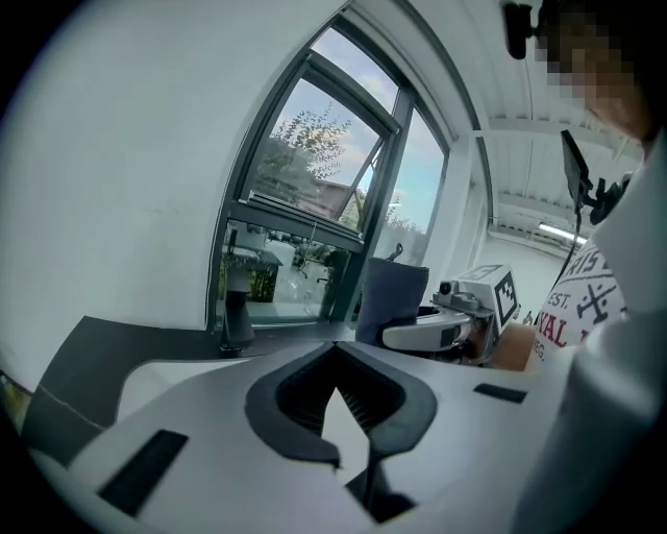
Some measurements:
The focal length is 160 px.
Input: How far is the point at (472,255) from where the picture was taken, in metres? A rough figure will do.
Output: roughly 2.34 metres
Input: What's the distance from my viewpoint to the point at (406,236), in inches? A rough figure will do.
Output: roughly 55 inches
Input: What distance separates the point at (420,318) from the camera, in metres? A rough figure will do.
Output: roughly 0.15 metres
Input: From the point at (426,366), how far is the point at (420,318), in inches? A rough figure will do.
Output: roughly 4 inches
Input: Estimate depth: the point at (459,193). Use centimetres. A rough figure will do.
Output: roughly 125 centimetres
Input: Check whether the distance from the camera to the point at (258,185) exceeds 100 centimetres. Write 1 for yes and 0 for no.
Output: 0
